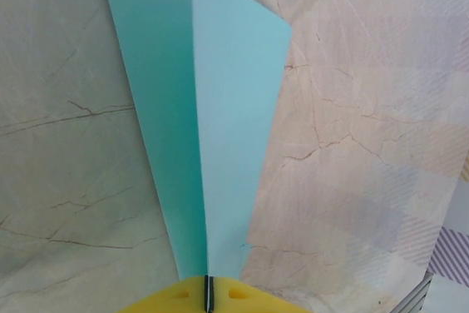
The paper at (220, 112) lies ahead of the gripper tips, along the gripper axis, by 58 millimeters.
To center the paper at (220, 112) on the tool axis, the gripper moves 5 millimeters right and 37 millimeters up.
